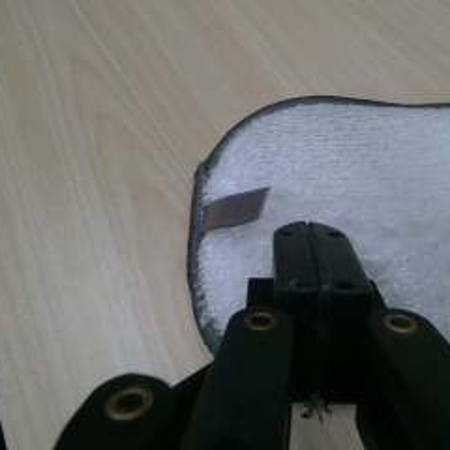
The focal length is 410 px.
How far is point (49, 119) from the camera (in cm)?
17.7
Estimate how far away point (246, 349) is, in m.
0.062
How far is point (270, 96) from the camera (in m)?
0.165
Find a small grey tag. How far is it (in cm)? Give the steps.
Pixel: (237, 210)
Opposite edges: (205, 217), (263, 203)
Apparent size = sqrt((263 - 205)**2 + (217 - 203)**2) = 60 px
Actual size ~ 2.1 cm
Depth = focal length * actual size / apparent size = 410 * 2.1 / 60 = 14.3 cm
